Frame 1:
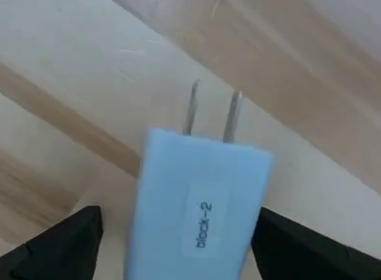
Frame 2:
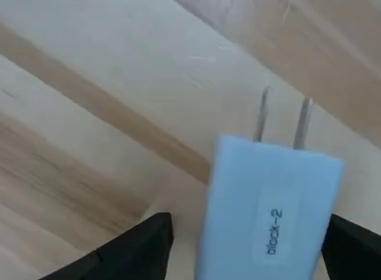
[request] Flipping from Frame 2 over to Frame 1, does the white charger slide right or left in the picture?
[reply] left
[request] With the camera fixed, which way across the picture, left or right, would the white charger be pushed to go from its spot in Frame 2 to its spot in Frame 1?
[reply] left
